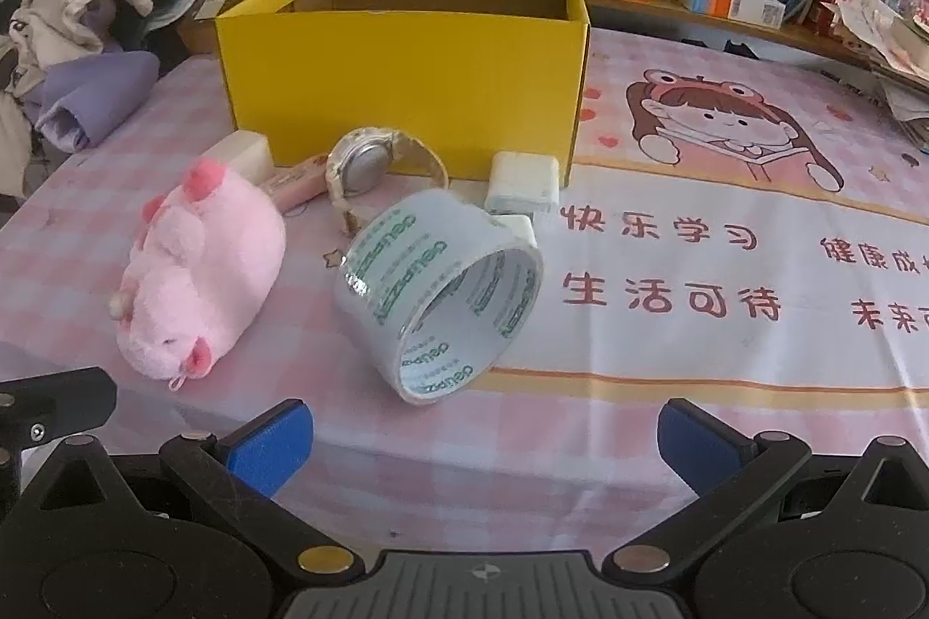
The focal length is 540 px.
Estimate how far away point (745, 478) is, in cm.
7.2
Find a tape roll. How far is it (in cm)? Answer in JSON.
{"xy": [438, 285], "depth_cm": 18.6}
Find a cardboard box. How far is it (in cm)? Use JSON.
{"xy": [466, 54], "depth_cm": 30.0}
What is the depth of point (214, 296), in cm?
22.1
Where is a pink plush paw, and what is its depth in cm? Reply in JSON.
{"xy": [206, 175], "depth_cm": 21.6}
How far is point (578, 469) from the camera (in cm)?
21.7
